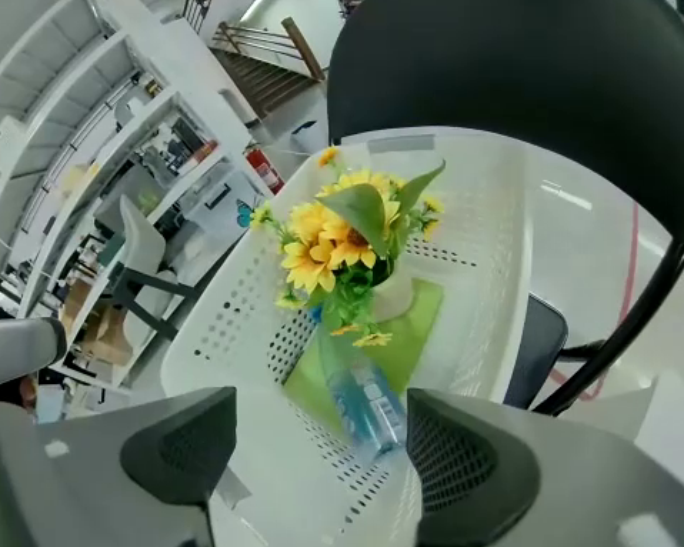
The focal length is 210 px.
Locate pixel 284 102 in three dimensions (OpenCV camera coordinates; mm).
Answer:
(-892, -2911, 3038)

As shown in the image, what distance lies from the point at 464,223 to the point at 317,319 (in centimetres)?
24.3

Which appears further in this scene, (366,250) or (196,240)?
(196,240)

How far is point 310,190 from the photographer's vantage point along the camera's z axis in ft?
0.936

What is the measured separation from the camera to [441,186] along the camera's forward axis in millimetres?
233

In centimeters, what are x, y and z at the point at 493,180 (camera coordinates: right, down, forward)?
(15.5, -9.5, 19.1)

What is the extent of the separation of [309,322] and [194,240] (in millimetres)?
1471

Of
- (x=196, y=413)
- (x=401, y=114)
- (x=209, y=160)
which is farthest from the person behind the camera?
(x=209, y=160)

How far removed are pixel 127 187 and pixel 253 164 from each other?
0.812 metres

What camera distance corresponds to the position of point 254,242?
0.237 m

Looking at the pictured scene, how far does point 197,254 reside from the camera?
1.275 m

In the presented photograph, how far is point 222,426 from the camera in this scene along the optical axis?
6.6 cm

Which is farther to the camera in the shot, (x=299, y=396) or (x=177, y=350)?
(x=299, y=396)

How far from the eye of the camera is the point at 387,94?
0.219m

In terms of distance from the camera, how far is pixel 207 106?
1.064 metres

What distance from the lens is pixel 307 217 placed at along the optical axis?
235 mm

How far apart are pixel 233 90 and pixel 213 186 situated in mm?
2690

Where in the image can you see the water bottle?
(369, 403)
